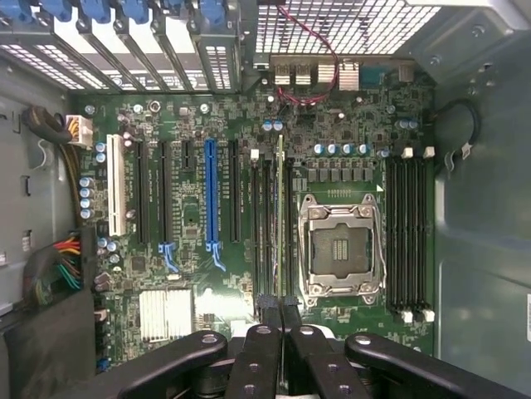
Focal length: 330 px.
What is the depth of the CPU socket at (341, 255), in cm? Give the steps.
Actual size ≈ 8.3 cm
Endpoints: (339, 205), (343, 295)
Size in pixels = √((343 − 339)² + (295 − 205)²) = 90 px
Depth = focal length × actual size ÷ size in pixels = 330 × 8.3 ÷ 90 = 30.4 cm
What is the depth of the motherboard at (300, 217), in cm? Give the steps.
Actual size ≈ 30.9 cm
Endpoints: (94, 225), (433, 213)
Size in pixels = √((433 − 94)² + (225 − 213)²) = 339 px
Depth = focal length × actual size ÷ size in pixels = 330 × 30.9 ÷ 339 = 30.1 cm
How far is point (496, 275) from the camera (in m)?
0.234
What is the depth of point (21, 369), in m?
0.184
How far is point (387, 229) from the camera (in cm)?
30.2
